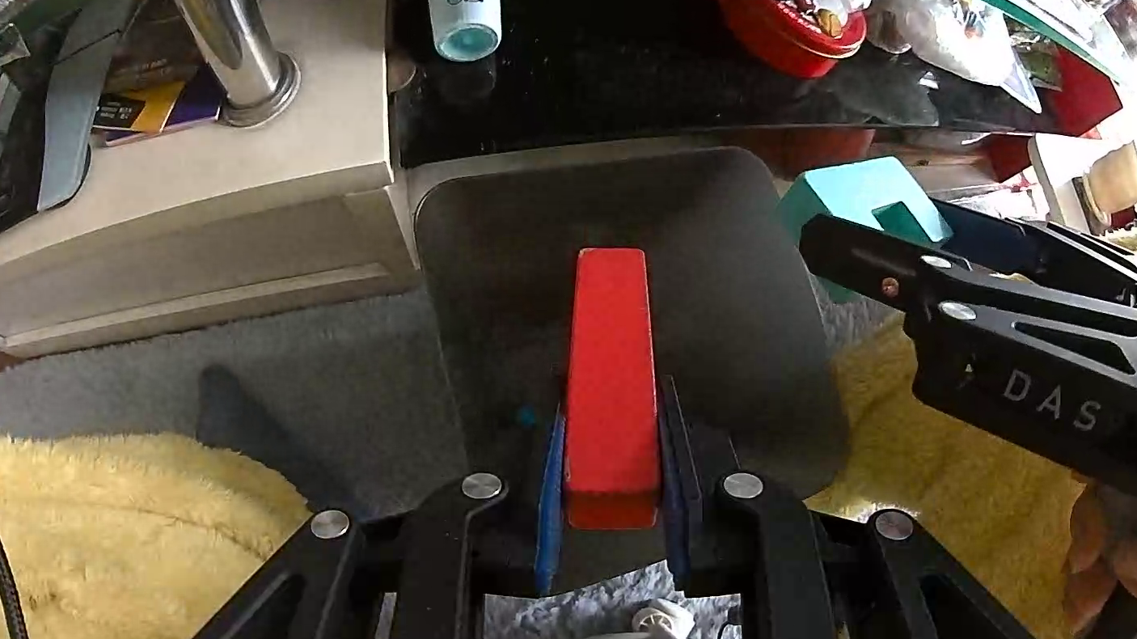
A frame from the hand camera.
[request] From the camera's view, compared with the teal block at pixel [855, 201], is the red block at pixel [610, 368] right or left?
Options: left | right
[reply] left
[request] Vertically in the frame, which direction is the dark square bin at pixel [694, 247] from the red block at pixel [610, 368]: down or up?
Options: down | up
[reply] up
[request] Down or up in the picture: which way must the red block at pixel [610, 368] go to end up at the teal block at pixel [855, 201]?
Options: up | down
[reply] up
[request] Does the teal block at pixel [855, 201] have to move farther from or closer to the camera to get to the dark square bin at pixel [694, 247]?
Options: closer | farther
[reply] farther
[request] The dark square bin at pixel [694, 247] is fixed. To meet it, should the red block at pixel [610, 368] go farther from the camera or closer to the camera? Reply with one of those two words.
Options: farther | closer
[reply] farther
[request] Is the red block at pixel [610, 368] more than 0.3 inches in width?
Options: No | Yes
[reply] Yes
